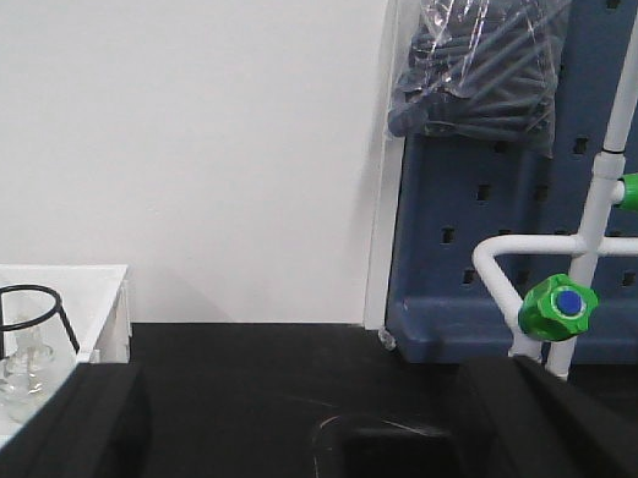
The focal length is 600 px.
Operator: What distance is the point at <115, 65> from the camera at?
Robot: 64.7 cm
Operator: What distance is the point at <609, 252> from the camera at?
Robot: 60.3 cm
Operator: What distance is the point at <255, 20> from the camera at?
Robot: 64.1 cm
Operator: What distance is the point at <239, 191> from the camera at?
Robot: 71.8 cm
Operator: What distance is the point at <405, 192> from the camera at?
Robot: 71.2 cm
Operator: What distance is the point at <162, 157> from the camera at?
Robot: 69.3 cm
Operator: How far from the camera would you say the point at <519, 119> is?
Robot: 62.2 cm
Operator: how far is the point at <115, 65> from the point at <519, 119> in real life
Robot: 42.5 cm
